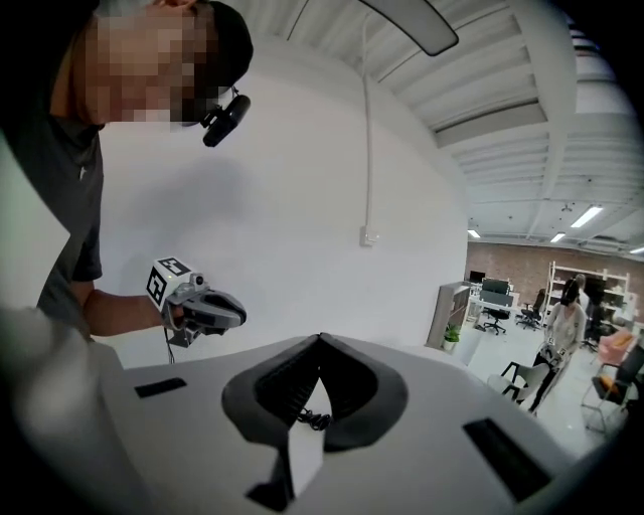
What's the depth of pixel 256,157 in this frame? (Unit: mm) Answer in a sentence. The camera is 463 millimetres from pixel 256,157.
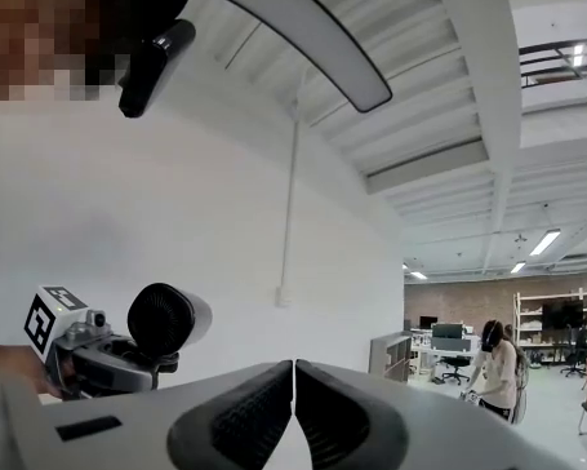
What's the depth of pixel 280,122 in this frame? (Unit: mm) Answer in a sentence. The camera is 1233 millimetres from pixel 280,122.
